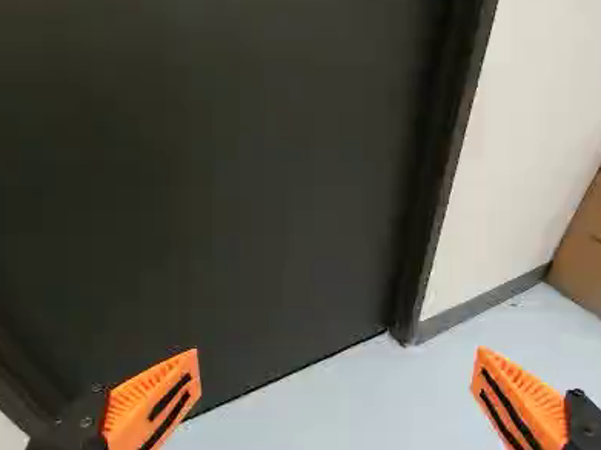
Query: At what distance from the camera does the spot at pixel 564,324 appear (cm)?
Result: 115.3 cm.
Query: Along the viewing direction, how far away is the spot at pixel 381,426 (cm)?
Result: 87.9 cm.
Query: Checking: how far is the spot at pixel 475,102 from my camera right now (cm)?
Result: 75.3 cm.
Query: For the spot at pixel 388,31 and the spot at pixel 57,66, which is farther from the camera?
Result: The spot at pixel 388,31.
